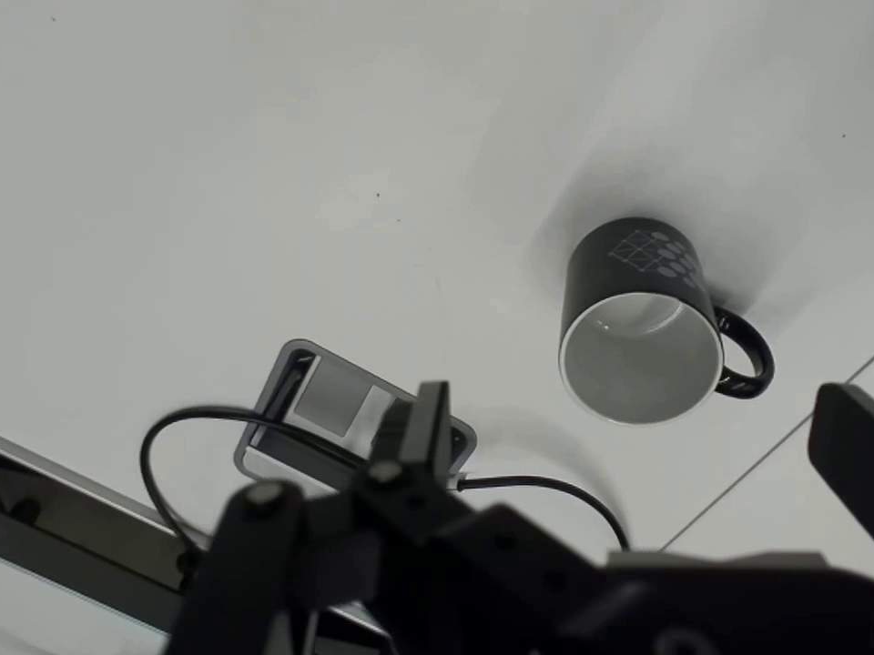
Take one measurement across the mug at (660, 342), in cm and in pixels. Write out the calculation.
Actual size ≈ 12.1 cm
Edge pixels: (627, 217), (680, 415)
Apparent size = √((680 − 627)² + (415 − 217)²) = 205 px
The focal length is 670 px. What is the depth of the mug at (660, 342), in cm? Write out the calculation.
Depth = focal length × actual size ÷ apparent size = 670 × 12.1 ÷ 205 = 39.5 cm
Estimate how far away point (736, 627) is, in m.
0.085
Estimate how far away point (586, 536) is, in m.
0.554
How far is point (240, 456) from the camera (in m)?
0.550
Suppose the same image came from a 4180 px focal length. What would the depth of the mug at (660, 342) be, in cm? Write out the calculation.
Depth = focal length × actual size ÷ apparent size = 4180 × 12.1 ÷ 205 = 246.7 cm
